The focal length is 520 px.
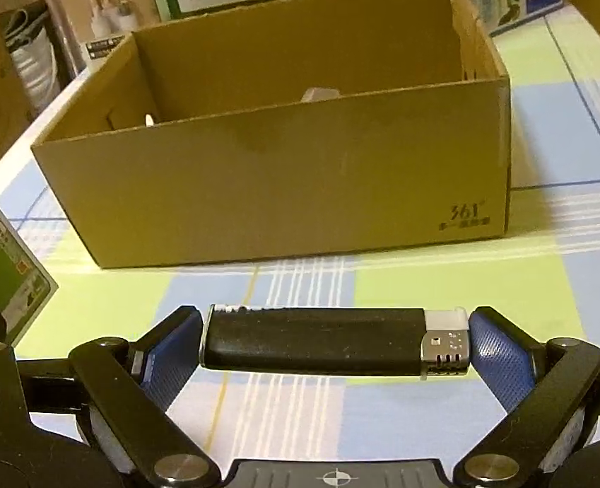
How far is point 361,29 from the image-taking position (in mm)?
472

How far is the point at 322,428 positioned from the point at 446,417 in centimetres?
6.9

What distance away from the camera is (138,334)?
1.218 ft

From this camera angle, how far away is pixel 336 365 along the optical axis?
0.14 m

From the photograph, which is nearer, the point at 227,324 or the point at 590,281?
the point at 227,324

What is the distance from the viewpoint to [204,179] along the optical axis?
352mm

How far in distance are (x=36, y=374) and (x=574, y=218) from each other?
1.239 feet

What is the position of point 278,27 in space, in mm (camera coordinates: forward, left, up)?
(480, 23, 207)

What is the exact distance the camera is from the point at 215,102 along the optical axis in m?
0.55

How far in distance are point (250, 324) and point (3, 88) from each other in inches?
59.57

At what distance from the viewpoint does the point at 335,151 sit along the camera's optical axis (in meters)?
0.33

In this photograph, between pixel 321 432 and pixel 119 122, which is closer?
pixel 321 432

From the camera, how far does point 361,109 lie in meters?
0.30

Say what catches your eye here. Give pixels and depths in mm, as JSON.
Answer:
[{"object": "black lighter", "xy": [331, 339], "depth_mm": 138}]

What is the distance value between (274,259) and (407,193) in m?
0.12

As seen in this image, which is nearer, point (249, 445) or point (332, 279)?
point (249, 445)

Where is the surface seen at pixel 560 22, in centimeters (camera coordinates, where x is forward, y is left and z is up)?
(61.1, -35.4, 29.5)

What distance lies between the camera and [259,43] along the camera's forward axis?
1.617ft
